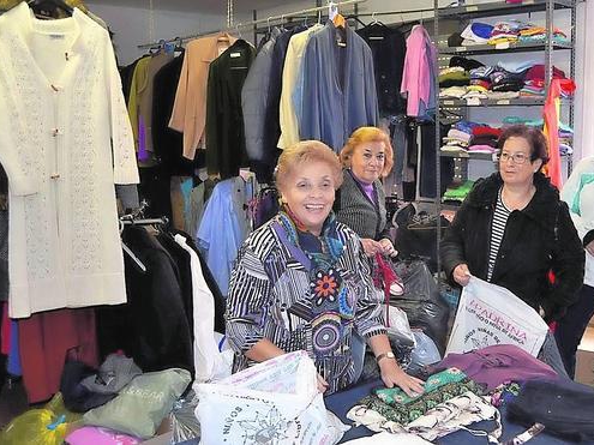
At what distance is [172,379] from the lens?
9.97ft

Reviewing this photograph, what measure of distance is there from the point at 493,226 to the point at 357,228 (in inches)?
26.1

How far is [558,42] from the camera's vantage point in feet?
14.1

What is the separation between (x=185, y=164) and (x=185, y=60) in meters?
0.80

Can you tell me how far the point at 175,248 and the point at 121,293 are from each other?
43 cm

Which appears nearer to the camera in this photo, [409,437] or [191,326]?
[409,437]

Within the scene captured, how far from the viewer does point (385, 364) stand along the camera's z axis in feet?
6.55

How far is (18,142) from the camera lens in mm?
2730

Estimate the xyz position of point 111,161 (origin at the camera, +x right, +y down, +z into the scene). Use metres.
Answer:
(-0.77, -0.25, 3.01)

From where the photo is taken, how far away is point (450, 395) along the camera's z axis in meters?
1.81

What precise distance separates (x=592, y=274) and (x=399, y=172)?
207cm

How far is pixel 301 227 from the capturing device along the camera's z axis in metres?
2.03

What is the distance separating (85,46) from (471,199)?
5.48ft

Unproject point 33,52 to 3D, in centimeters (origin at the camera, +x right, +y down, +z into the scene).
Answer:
(-101, -66, 281)

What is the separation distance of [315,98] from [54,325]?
6.25 feet

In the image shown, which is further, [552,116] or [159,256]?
[552,116]

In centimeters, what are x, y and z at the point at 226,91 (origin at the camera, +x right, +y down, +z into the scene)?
(-46, -85, 472)

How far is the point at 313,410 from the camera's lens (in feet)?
5.19

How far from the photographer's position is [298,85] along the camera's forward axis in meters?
4.24

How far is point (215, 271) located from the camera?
14.8 feet

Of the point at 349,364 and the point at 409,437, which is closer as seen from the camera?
the point at 409,437

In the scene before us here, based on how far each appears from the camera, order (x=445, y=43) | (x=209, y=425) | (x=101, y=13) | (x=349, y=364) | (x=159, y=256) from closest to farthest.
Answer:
(x=209, y=425) → (x=349, y=364) → (x=159, y=256) → (x=445, y=43) → (x=101, y=13)

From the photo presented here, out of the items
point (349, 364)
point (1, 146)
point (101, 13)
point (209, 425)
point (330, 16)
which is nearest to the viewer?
point (209, 425)
